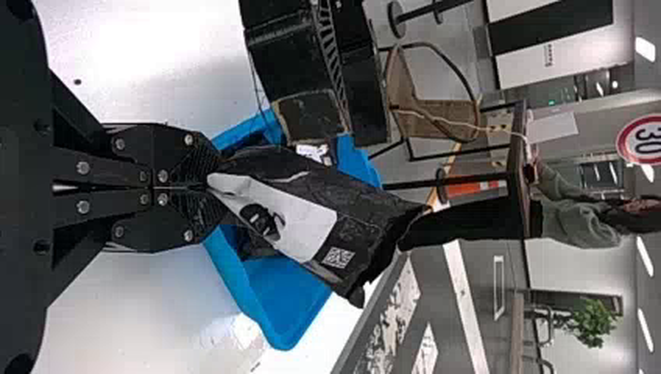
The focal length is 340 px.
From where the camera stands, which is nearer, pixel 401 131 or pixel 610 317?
pixel 401 131

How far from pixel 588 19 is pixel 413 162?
13.831ft

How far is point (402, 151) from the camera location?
276.1 centimetres

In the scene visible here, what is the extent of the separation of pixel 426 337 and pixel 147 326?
298.3 centimetres

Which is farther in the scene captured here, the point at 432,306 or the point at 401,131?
the point at 432,306

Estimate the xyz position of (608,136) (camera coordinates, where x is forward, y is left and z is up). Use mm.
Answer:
(4272, -3487, 629)

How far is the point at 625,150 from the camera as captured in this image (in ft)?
9.156

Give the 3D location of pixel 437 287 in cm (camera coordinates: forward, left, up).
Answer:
(322.7, -97.6, -97.5)

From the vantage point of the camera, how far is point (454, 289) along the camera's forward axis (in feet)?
11.980

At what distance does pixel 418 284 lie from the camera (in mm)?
2854

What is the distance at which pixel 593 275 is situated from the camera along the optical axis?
567.7 centimetres

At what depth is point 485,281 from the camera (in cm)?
464.6

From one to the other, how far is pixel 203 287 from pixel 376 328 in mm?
2049

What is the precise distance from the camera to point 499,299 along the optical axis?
5192mm

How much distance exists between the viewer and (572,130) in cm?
174.2

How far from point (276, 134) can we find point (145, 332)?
270 mm

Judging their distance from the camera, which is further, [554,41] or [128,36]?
[554,41]
